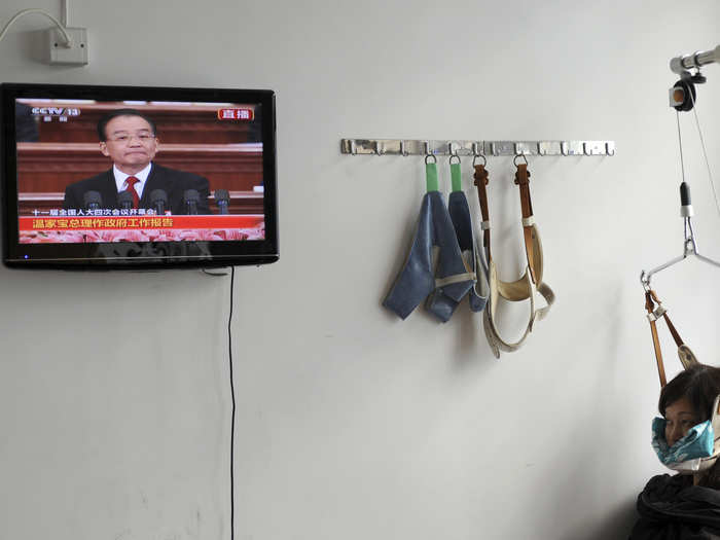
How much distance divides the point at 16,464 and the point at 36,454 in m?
0.05

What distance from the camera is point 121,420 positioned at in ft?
6.69

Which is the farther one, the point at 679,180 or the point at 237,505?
the point at 679,180

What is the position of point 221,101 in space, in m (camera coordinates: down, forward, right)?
(-0.43, 1.98, -0.35)

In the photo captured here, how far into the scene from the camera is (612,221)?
97.9 inches

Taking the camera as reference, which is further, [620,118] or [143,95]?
[620,118]

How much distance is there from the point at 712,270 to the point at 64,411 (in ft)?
6.82

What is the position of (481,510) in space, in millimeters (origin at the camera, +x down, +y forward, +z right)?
(724, 2328, 366)

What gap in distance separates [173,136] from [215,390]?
685mm

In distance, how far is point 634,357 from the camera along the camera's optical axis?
250cm

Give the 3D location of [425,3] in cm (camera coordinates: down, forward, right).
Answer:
(-79, 230, 19)

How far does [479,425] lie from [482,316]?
0.33 m

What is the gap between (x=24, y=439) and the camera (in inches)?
77.7

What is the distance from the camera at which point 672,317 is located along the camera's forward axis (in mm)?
2564

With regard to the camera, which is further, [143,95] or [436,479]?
[436,479]

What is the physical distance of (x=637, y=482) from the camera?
98.7 inches

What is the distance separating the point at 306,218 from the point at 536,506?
113 cm

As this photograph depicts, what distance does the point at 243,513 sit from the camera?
2117mm

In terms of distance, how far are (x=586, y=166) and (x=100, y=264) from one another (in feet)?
4.91

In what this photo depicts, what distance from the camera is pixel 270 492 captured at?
2139 millimetres

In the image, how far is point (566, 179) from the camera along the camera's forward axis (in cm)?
243
